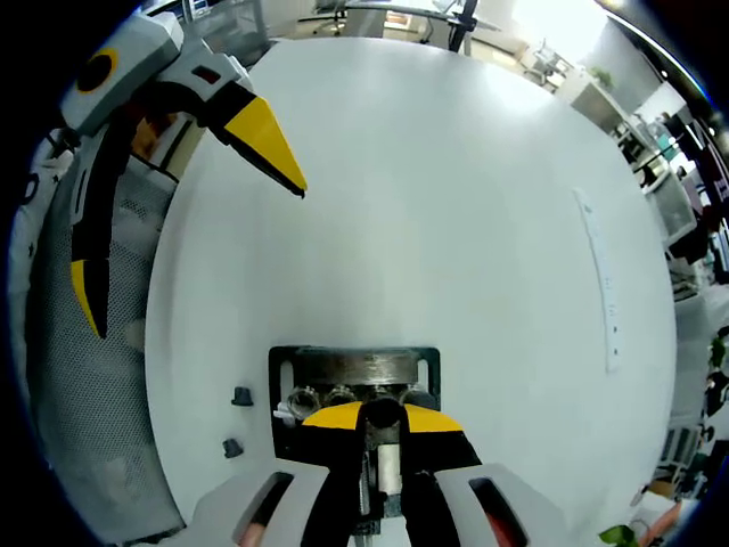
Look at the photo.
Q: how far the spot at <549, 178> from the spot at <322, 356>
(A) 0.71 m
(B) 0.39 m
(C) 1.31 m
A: (B) 0.39 m
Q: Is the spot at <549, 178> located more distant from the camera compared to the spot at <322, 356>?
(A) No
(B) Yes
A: (B) Yes
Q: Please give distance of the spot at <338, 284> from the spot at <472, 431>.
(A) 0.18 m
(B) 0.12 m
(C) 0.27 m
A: (A) 0.18 m
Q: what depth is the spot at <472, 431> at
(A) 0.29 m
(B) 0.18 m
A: (B) 0.18 m
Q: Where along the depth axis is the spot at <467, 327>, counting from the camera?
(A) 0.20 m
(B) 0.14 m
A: (A) 0.20 m
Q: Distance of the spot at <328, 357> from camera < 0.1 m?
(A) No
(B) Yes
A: (A) No
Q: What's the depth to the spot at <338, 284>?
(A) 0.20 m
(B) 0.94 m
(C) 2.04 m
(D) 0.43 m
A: (A) 0.20 m
